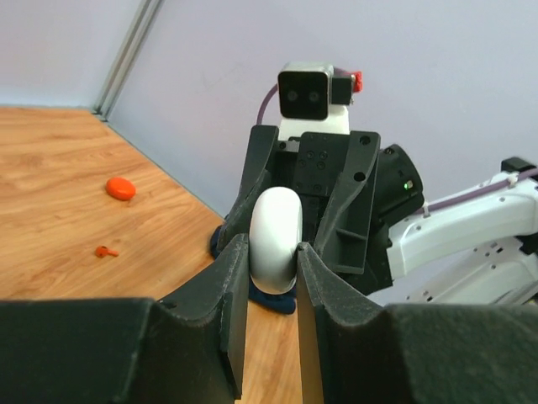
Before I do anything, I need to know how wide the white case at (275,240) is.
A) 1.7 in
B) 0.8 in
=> B
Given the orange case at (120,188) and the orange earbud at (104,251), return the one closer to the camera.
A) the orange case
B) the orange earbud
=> B
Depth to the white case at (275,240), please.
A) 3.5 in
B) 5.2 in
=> B
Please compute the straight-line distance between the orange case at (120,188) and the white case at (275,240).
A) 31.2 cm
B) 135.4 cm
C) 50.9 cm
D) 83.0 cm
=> C
